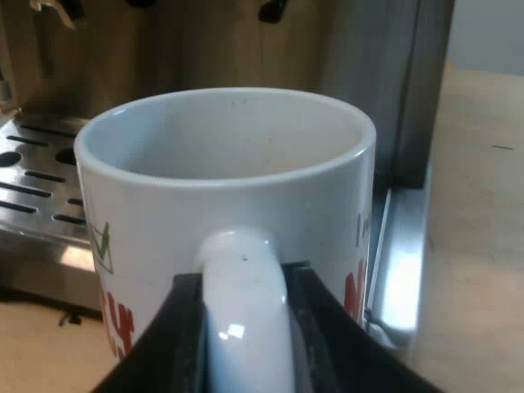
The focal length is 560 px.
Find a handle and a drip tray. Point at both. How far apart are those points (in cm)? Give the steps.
Handle: pixel (245, 288), depth ≈ 10.1 cm
Drip tray: pixel (11, 196), depth ≈ 36.1 cm
Gap in the image plane ≈ 14.8 cm
Depth gap = 36.1 - 10.1 = 26.0 cm
Total distance = sqrt(gap in the image plane^2 + depth gap^2) = sqrt(14.8^2 + 26.0^2) = 29.9 cm
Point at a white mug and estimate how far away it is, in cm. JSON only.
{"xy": [226, 185], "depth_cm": 12.0}
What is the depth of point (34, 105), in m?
0.424
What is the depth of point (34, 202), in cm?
35.5
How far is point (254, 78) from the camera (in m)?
0.349
